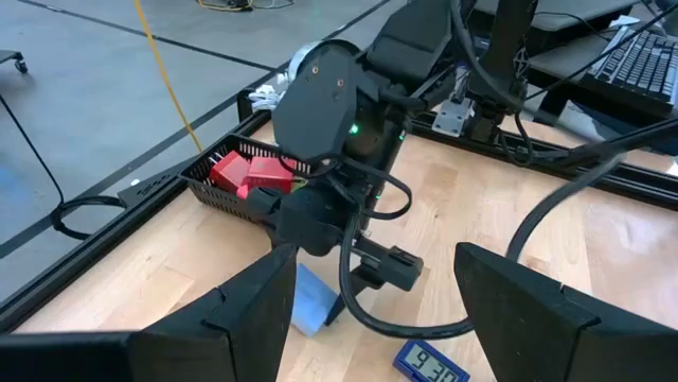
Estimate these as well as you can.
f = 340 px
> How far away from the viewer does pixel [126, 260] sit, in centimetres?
I'd estimate 38.8 cm.
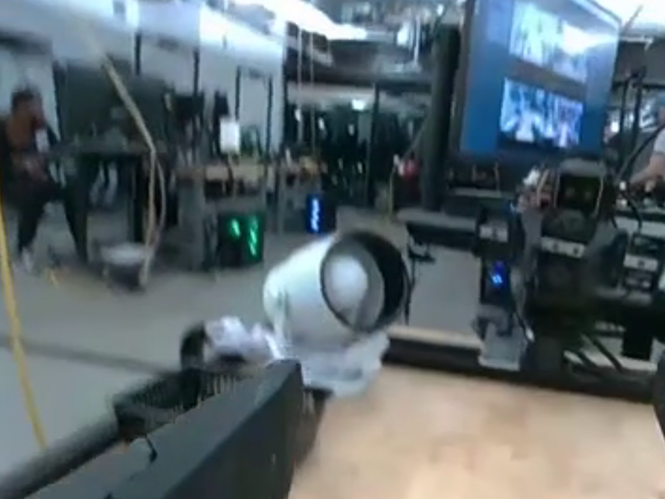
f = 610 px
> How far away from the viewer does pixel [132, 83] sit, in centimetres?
I'd estimate 490.8 cm.
